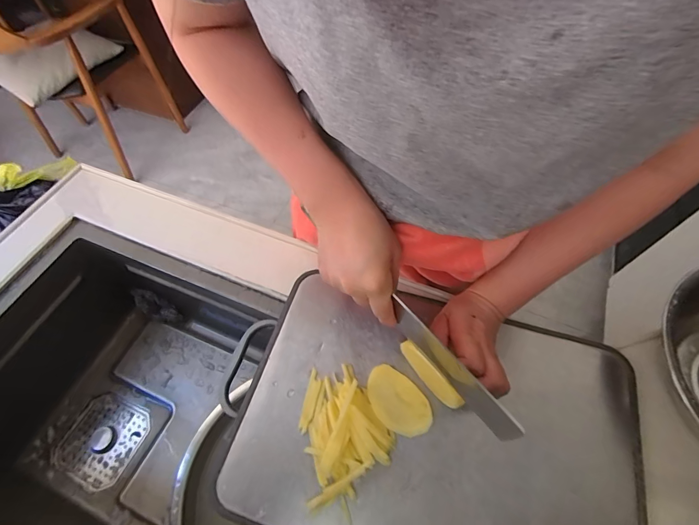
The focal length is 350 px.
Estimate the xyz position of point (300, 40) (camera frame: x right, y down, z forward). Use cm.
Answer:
(-3.0, -13.7, 21.6)

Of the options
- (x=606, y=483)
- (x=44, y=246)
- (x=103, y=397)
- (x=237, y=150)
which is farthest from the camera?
(x=237, y=150)

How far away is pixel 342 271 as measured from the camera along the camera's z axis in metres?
0.33

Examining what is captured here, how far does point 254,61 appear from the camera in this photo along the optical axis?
0.31 metres

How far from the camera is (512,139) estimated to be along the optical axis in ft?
0.71

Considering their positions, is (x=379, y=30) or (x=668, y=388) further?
(x=668, y=388)

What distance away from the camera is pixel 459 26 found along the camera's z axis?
0.590ft

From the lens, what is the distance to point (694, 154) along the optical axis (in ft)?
0.87

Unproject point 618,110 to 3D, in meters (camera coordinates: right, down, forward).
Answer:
(0.145, -0.082, 0.189)

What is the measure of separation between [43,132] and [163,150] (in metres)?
0.52

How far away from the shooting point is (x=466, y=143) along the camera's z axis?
0.752ft

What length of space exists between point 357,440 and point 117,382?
522mm

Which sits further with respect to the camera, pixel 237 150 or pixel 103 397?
pixel 237 150

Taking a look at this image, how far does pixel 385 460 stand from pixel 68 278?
0.56 meters

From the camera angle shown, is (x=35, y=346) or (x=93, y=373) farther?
(x=93, y=373)

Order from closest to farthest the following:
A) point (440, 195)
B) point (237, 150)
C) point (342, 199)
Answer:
point (440, 195)
point (342, 199)
point (237, 150)

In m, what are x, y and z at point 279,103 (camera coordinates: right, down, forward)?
(-0.064, -0.144, 0.319)

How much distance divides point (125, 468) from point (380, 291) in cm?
57.3

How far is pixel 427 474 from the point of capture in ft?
1.20

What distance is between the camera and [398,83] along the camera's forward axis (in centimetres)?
20.2

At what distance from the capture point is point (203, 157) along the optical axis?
5.852 ft

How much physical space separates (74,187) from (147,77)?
1669mm

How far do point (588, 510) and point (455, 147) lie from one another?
386 millimetres
